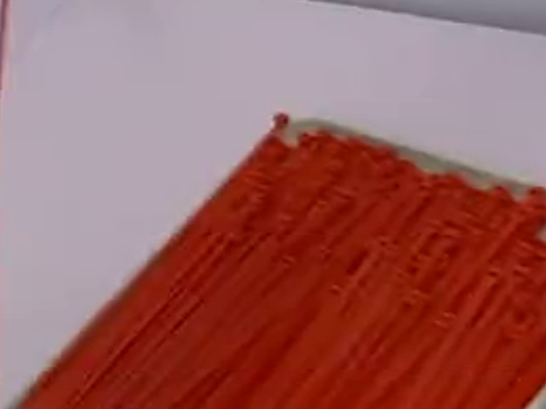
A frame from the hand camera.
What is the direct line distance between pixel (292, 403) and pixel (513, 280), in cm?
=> 12.3 cm.
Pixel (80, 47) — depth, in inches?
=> 31.7 in.
